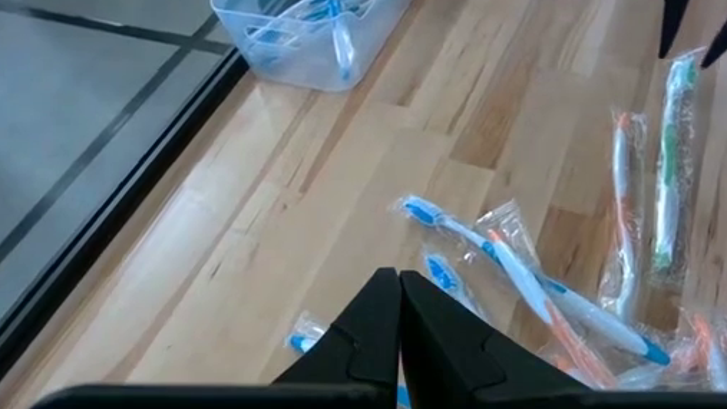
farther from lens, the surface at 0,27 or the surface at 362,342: The surface at 0,27.
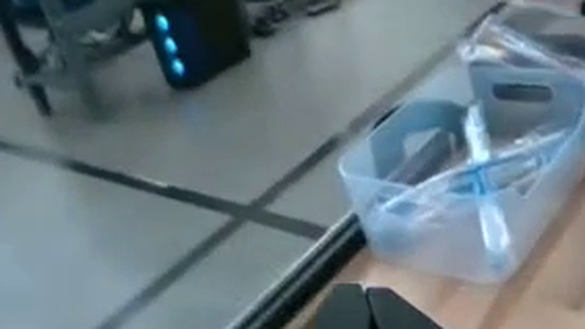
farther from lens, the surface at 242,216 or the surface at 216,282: The surface at 242,216.
